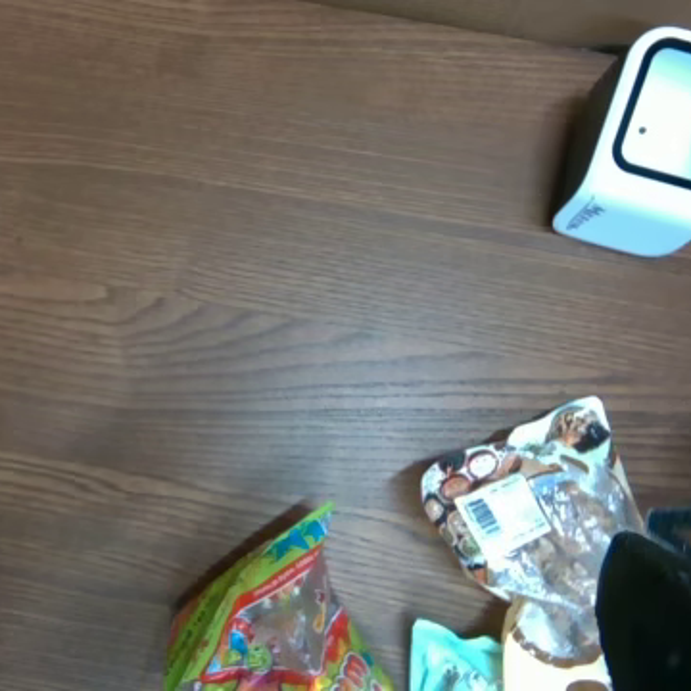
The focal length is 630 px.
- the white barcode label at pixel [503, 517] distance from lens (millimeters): 385
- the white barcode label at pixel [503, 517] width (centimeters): 5
